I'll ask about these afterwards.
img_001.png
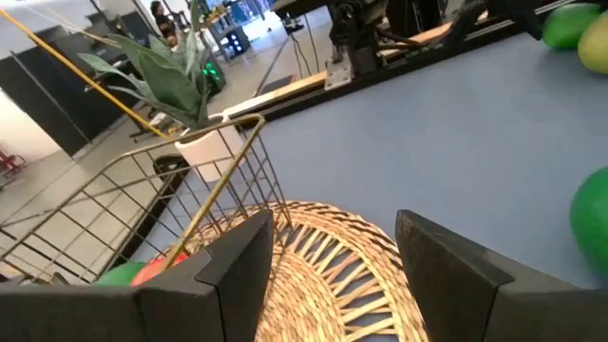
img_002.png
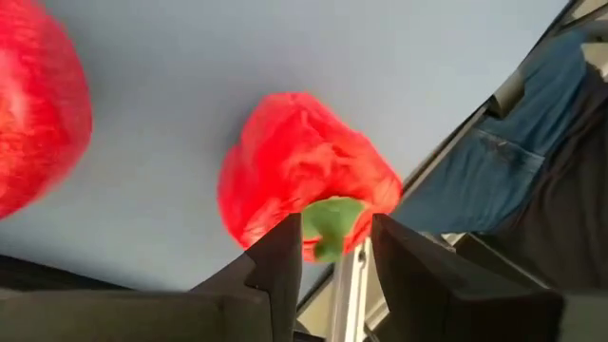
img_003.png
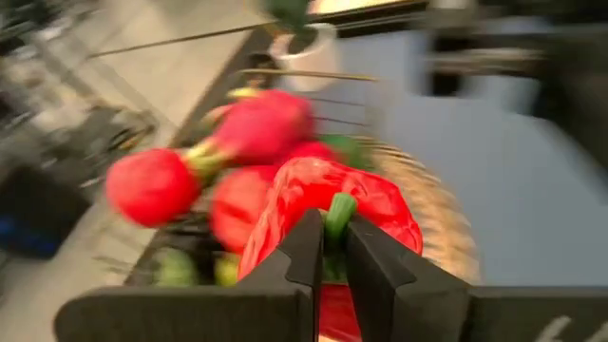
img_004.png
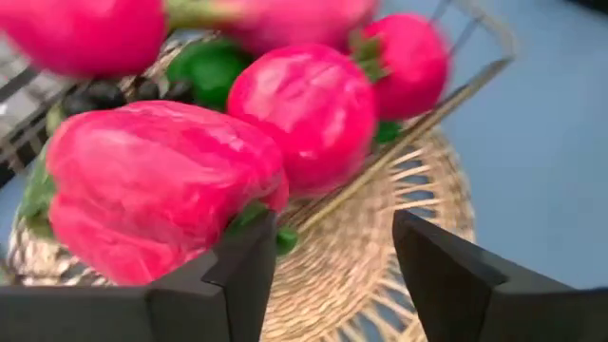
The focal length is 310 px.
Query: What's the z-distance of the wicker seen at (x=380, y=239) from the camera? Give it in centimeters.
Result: 25.8
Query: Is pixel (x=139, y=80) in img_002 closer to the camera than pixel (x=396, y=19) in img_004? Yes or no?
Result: yes
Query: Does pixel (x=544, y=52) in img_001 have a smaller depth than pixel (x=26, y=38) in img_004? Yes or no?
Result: no
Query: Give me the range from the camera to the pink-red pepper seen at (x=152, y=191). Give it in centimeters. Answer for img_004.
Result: 10.0
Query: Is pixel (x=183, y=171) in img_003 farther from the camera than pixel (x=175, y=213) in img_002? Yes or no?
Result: yes
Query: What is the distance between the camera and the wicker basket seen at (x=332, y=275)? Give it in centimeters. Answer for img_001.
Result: 25.6
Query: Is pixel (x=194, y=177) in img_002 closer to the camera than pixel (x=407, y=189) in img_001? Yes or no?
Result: yes
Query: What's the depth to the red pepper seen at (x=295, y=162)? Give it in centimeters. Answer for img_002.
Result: 10.4
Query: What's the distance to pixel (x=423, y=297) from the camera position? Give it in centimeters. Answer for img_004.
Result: 8.5
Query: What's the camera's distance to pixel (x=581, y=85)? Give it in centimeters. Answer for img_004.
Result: 34.6
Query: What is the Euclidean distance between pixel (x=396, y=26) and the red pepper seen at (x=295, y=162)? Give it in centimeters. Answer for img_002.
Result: 11.7
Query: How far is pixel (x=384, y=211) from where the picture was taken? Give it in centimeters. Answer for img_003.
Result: 11.1
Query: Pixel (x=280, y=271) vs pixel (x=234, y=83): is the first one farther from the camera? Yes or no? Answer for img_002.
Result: no
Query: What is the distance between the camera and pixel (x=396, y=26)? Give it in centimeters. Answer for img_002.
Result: 17.2
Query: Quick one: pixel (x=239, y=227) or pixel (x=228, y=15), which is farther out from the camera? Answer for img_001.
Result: pixel (x=228, y=15)
